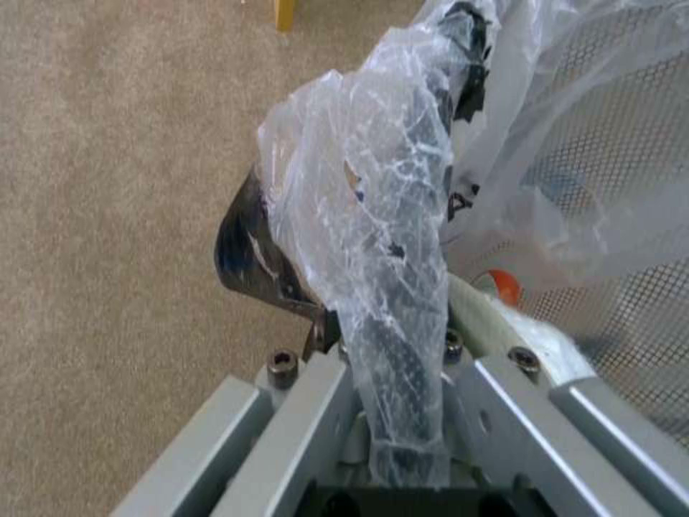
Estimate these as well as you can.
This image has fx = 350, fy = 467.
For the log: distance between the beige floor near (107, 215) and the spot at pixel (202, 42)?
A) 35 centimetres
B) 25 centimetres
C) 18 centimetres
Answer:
B
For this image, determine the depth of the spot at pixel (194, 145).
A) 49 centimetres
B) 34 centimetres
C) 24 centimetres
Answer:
A
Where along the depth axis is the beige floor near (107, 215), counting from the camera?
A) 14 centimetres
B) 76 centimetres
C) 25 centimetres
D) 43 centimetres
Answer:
D
